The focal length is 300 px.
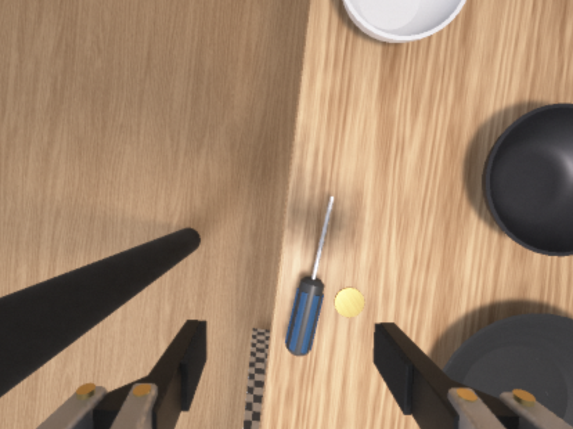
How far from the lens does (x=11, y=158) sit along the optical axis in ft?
3.185

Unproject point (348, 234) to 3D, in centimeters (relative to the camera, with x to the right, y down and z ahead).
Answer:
(5.0, 1.7, 25.3)

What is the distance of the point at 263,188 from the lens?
104.6 centimetres

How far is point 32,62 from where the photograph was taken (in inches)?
37.74

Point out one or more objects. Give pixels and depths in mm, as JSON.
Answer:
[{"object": "screwdriver", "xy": [307, 305], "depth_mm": 233}, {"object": "plate", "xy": [548, 371], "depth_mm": 268}, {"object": "bowl", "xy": [555, 180], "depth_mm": 259}, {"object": "coin", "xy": [349, 302], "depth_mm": 254}]

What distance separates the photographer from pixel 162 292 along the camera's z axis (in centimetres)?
103.9

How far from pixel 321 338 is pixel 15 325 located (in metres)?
0.291

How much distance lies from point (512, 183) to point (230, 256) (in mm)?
902

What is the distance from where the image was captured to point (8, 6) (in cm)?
94.2

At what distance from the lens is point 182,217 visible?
3.378 ft

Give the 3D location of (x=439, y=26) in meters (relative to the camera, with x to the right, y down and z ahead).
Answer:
(0.108, -0.134, 0.217)

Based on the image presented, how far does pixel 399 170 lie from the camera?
0.253 metres

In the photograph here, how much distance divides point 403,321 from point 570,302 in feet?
0.468

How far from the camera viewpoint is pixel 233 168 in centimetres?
103.4

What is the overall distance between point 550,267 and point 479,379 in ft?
0.366
